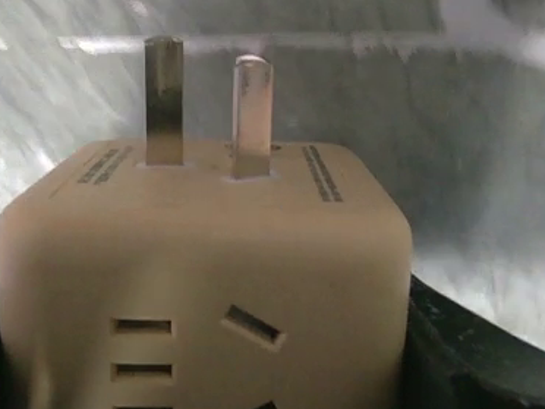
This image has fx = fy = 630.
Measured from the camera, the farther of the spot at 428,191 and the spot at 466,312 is the spot at 428,191.
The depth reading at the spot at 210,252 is 7.8 cm.
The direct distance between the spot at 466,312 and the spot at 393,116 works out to 4.4 cm.
